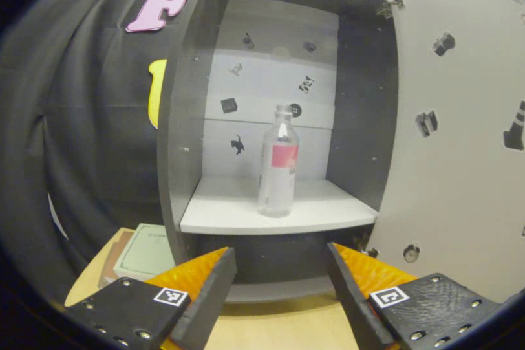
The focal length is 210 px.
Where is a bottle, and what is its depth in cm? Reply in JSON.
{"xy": [280, 140], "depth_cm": 31.6}
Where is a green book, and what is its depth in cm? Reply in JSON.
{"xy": [145, 259], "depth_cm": 37.0}
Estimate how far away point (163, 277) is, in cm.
8.2
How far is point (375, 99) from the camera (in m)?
0.402
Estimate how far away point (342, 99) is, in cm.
54.3
